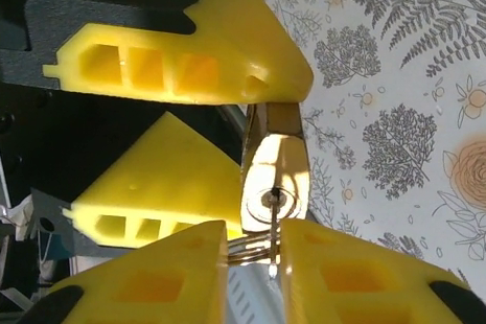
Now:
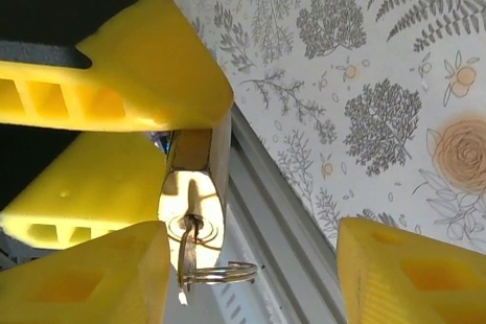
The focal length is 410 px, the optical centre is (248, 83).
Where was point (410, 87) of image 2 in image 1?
[424, 111]
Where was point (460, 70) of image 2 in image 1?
[472, 93]
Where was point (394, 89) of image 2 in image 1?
[409, 113]
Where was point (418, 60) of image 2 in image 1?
[431, 84]
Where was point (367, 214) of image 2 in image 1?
[388, 238]
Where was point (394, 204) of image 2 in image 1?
[414, 226]
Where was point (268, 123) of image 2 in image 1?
hidden
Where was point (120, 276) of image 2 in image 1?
on the gripper
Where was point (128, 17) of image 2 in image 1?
moved
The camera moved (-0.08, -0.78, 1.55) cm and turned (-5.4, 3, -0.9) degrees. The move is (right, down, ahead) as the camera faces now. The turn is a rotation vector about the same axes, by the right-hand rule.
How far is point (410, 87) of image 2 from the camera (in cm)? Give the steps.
Same point in image 1: (424, 111)
Lens distortion: small
Without the rotation = (424, 111) rotated by (5.4, -3, 0.9) degrees = (399, 75)
Shift in y = 75 - 87 = -12 px
Pixels from centre = 75 - 83 = -8 px
Depth = (focal length · move down - pixels from centre · move ahead) / shift = (410 · (-0.78) - (-8) · 1.55) / (-12) = (-319.8 - (-12.4)) / (-12) = -307.4 / (-12) = 25.6 cm
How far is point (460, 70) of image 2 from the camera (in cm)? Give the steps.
Same point in image 1: (472, 93)
Lens distortion: small
Without the rotation = (472, 93) rotated by (5.4, -3, 0.9) degrees = (445, 58)
Shift in x = 445 - 460 = -15 px
Pixels from centre = 445 - 248 = 197 px
Depth = (focal length · move right - pixels from centre · move ahead) / shift = (410 · (-0.08) - 197 · 1.55) / (-15) = (-32.8 - 305.35) / (-15) = -338.15 / (-15) = 22.5 cm
